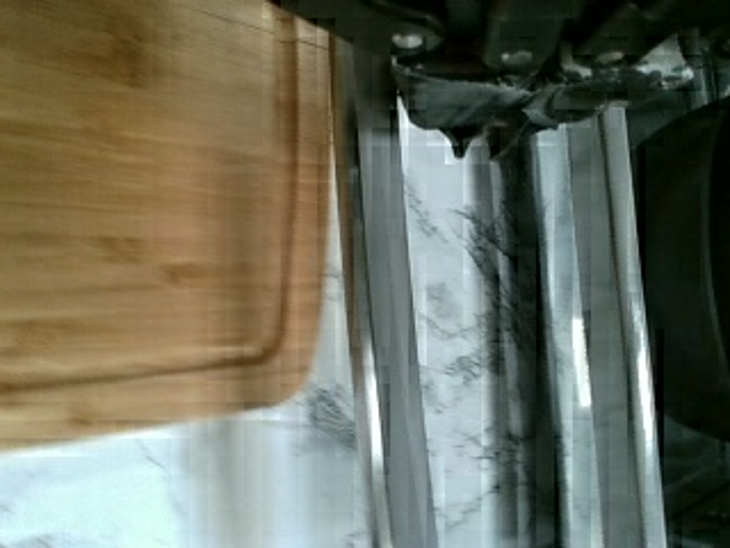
**Compute the depth of the point at column 252, row 444 in camera coordinates. Use inches.**
9.6 inches

**Compute the depth of the point at column 696, row 345 in camera coordinates. Use inches.**
11.5 inches

**Compute the depth of the point at column 92, row 325 in camera coordinates. Use inches.**
7.4 inches

